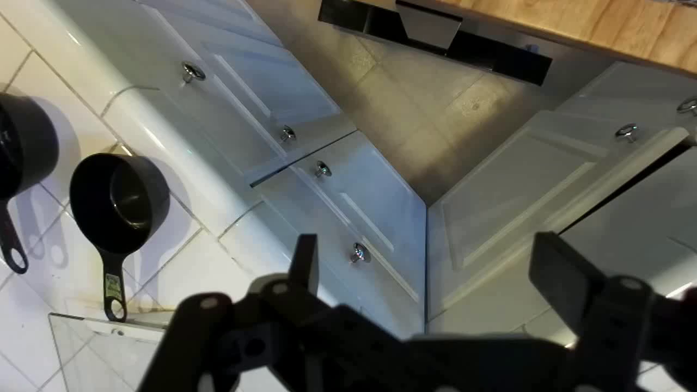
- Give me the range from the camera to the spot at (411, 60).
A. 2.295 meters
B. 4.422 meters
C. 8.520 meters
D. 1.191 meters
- D
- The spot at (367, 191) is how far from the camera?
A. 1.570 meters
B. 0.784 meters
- B
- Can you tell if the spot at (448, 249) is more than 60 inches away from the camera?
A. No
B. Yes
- A
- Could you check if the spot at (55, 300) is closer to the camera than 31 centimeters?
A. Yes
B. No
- B
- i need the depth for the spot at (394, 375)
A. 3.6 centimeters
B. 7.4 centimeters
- B
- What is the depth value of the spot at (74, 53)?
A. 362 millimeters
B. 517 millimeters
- A
